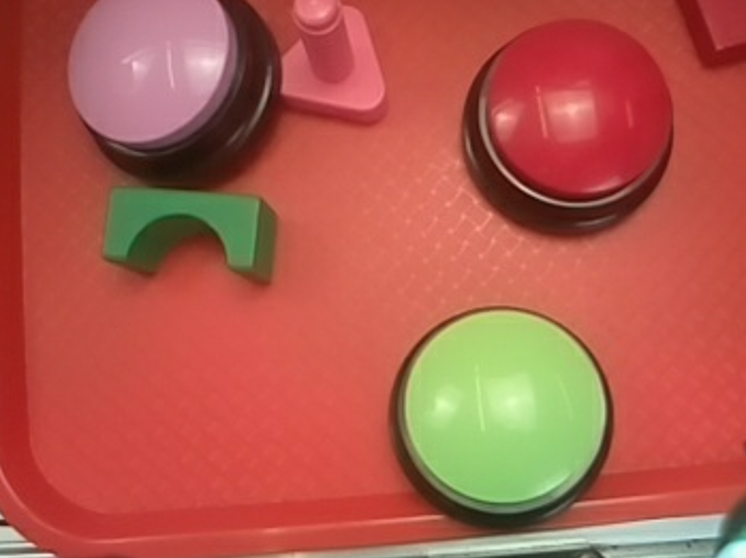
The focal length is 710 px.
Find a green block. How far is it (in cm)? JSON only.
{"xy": [150, 221], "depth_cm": 26.8}
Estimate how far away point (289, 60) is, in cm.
29.1
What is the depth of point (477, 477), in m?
0.259
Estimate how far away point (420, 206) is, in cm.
29.9
